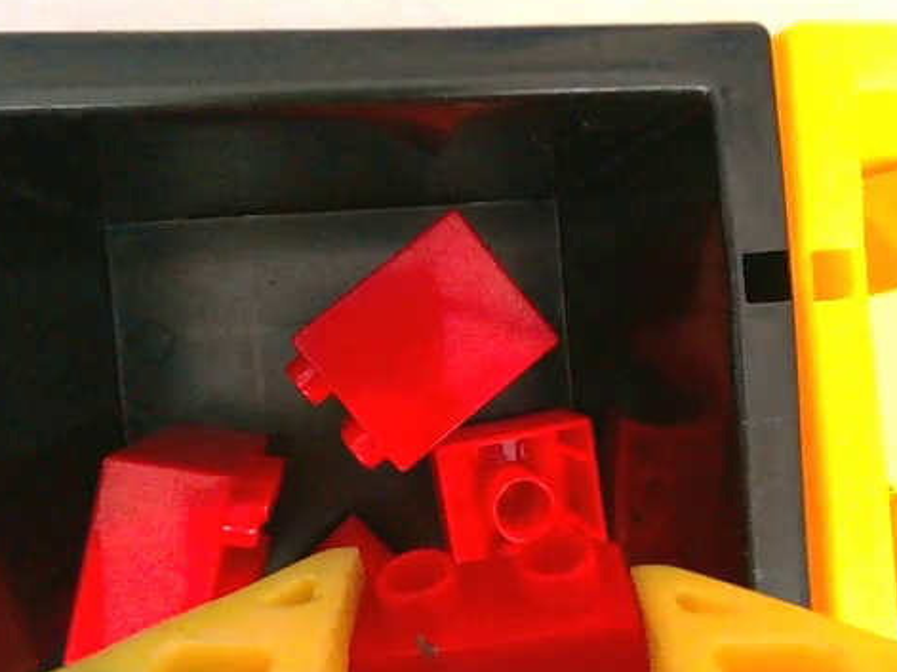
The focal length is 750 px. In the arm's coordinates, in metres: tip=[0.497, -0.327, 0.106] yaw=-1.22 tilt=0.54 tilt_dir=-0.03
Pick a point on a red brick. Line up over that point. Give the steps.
Red brick: pixel (494, 648)
Where the gripper would land: (506, 601)
Gap right in the picture ≈ -0.006 m
Gap up in the picture ≈ 0.002 m
Picture right, in the arm's axes = (cos(yaw), sin(yaw)) = (cos(-1.22), sin(-1.22)) = (0.344, -0.939)
Picture up, in the arm's axes = (-sin(yaw), cos(yaw)) = (0.939, 0.344)
Move = gap right · picture right + gap up · picture up = -0.006 · (0.344, -0.939) + 0.002 · (0.939, 0.344) = (0.000, 0.006) m
New position = tip + move = (0.497, -0.327) + (0.000, 0.006) = (0.497, -0.321) m
Distance to move = √(0.000² + 0.006²) = 0.006 m
Lined up before moving (within 0.02 m)? 0.006 < 0.02, so yes
